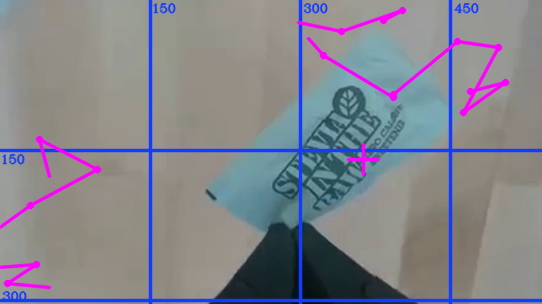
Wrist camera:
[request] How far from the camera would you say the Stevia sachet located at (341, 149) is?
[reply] Approximately 4 inches
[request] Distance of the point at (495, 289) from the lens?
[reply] Approximately 10 inches
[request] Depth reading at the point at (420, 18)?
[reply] Approximately 9 inches
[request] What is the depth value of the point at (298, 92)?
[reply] Approximately 9 inches
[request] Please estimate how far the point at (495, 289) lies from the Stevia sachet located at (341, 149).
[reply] Approximately 8 inches
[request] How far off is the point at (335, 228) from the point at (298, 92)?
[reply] Approximately 3 inches
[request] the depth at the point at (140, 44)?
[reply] Approximately 9 inches
